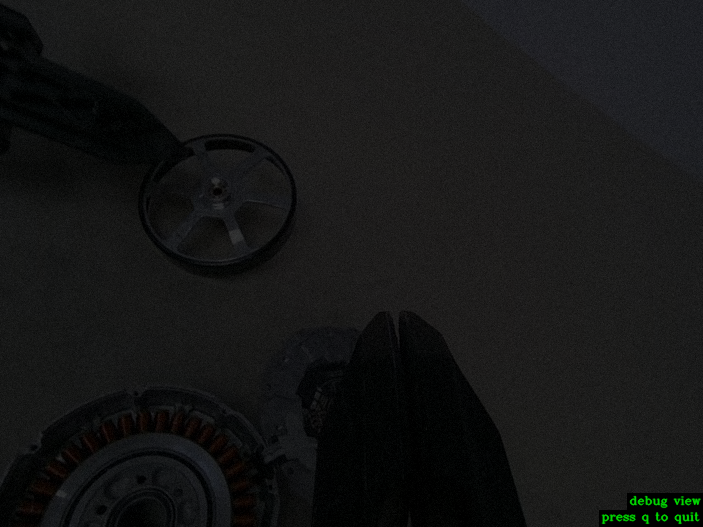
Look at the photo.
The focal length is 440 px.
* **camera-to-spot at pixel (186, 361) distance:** 20 cm
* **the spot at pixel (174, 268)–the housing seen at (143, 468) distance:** 10 cm
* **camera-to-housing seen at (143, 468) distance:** 15 cm
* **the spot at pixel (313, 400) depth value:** 19 cm
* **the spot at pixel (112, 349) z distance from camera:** 19 cm
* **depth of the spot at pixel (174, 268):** 22 cm
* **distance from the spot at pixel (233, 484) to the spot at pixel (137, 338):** 8 cm
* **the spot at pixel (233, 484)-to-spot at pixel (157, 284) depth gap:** 5 cm
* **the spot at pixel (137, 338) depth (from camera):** 19 cm
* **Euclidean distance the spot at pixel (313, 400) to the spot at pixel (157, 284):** 10 cm
